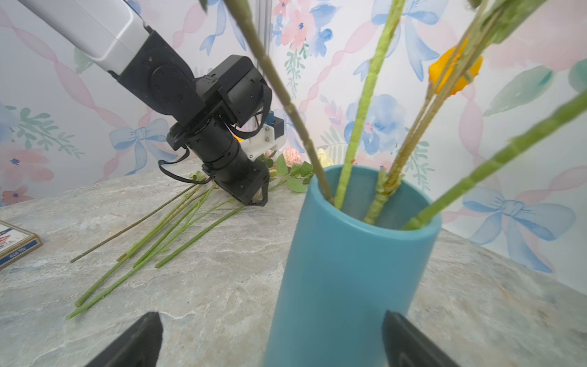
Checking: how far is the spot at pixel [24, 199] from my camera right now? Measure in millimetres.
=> around 450 mm
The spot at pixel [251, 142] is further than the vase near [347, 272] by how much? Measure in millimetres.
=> around 260 mm
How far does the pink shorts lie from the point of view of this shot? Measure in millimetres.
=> No pink shorts in view, so I can't say.
